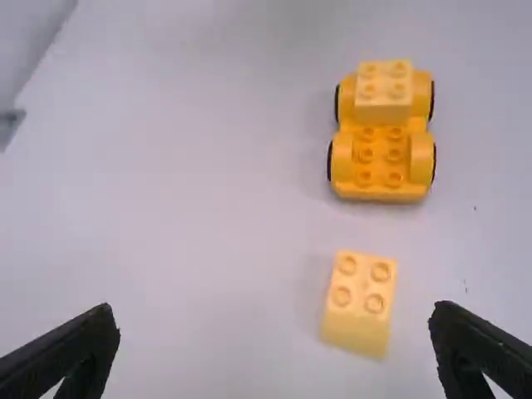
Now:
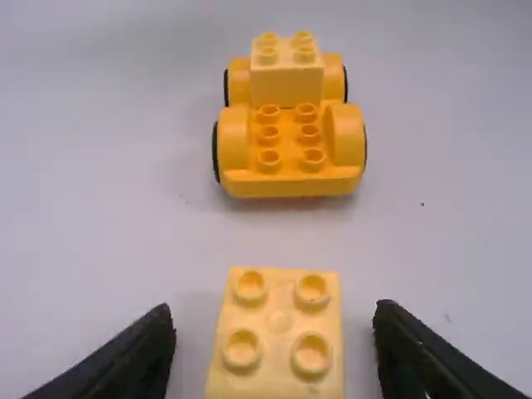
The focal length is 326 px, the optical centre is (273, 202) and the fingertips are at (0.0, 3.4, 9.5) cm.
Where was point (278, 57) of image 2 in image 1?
[376, 94]
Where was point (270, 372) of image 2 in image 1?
[355, 307]
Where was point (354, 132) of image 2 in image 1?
[425, 161]
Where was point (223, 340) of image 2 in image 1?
[333, 289]
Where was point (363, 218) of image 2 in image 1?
[427, 215]
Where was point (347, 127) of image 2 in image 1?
[421, 158]
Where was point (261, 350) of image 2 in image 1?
[352, 297]
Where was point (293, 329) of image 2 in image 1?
[368, 289]
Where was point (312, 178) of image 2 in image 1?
[392, 192]
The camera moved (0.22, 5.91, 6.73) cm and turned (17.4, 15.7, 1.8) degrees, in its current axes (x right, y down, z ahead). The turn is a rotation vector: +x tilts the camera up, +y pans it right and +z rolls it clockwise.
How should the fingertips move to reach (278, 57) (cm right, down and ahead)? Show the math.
Match in image 1: (376, 94)
Lens distortion: small
With the camera's turn undone = (376, 94) rotated by (-17.4, -15.7, -1.8) degrees = (279, 198)
Disparity in y = 198 − 57 = 141 px
Pixels from centre = 198 − 202 = -4 px
Depth = (focal length × move down − pixels from centre × move ahead) ÷ disparity = (326 × 5.91 − (-4) × 6.73) ÷ 141 = (1926.66 − (-26.92)) ÷ 141 = 1953.58 ÷ 141 = 13.9 cm
Right of the camera = (x − centre x) × depth ÷ focal length = (278 − 273) × 13.9 ÷ 326 = 0.2 cm
Down from the camera = (y − centre y) × depth ÷ focal length = (57 − 202) × 13.9 ÷ 326 = -6.2 cm
Offset = (right, down, depth) − fingertips = (0.2, -6.2, 13.9) − (0.0, 3.4, 9.5) = (0.2, -9.6, 4.4) cm
Is that point where the fingertips would close? no
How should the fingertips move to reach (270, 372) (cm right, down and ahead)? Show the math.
Match in image 1: (355, 307)
Lens distortion: small
With the camera's turn undone = (355, 307) rotated by (-17.4, -15.7, -1.8) degrees = (274, 425)
Disparity in y = 425 − 372 = 53 px
Pixels from centre = 425 − 202 = 223 px
Depth = (focal length × move down − pixels from centre × move ahead) ÷ disparity = (326 × 5.91 − 223 × 6.73) ÷ 53 = (1926.66 − 1500.79) ÷ 53 = 425.87 ÷ 53 = 8.0 cm
Right of the camera = (x − centre x) × depth ÷ focal length = (270 − 273) × 8.0 ÷ 326 = -0.1 cm
Down from the camera = (y − centre y) × depth ÷ focal length = (372 − 202) × 8.0 ÷ 326 = 4.2 cm
Offset = (right, down, depth) − fingertips = (-0.1, 4.2, 8.0) − (0.0, 3.4, 9.5) = (-0.1, 0.8, -1.5) cm
Is that point where the fingertips would close? yes
